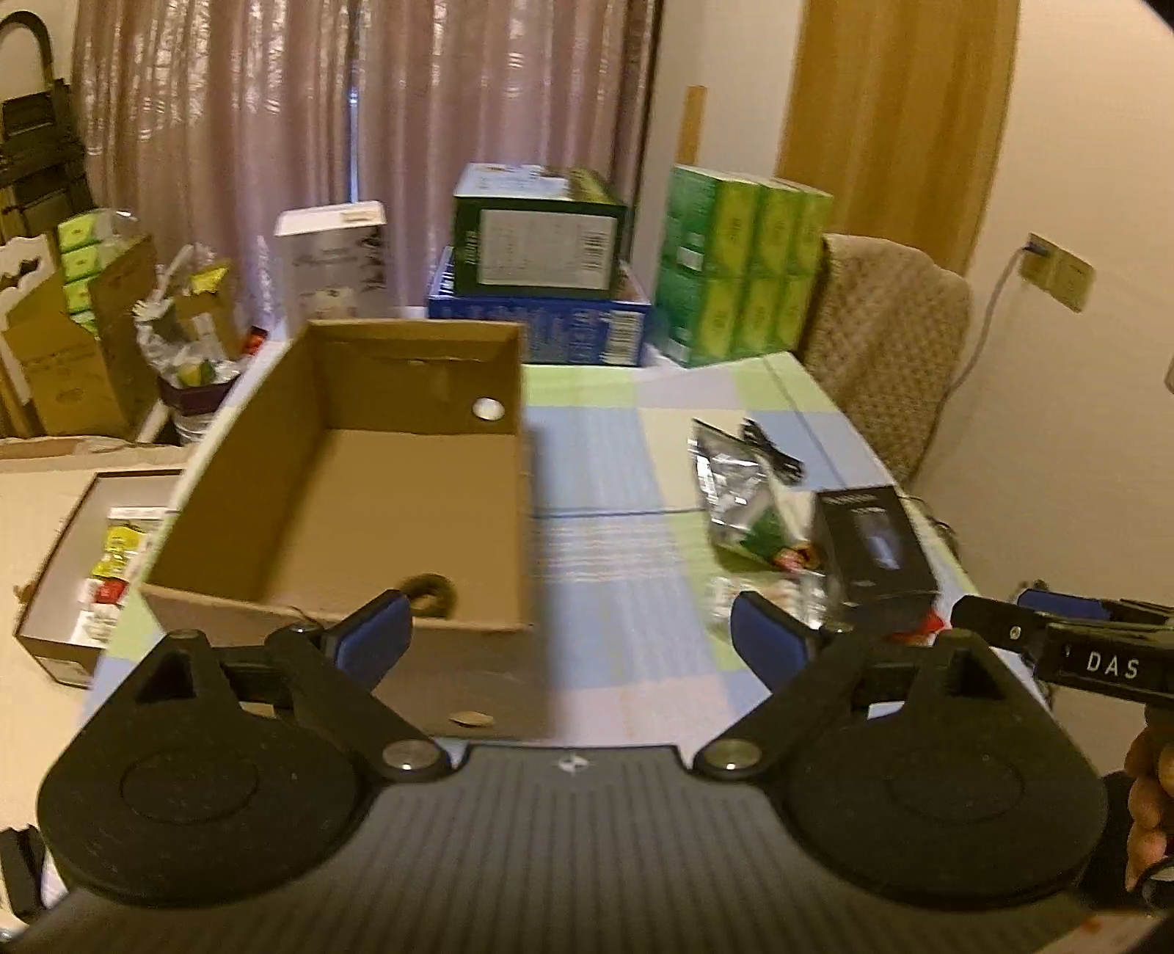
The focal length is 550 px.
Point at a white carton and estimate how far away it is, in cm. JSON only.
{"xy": [332, 249], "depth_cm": 57.0}
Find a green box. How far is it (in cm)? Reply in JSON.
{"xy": [695, 306], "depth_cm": 68.2}
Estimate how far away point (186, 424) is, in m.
1.035
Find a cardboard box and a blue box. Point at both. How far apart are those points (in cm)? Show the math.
Cardboard box: at (532, 230), depth: about 58.8 cm
Blue box: at (564, 329), depth: about 67.3 cm
Offset in the image plane: about 10.7 cm
Depth offset = 67.3 - 58.8 = 8.5 cm
Total distance = sqrt(offset in the image plane^2 + depth offset^2) = sqrt(10.7^2 + 8.5^2) = 13.7 cm
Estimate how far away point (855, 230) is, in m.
0.809
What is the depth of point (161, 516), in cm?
70.5
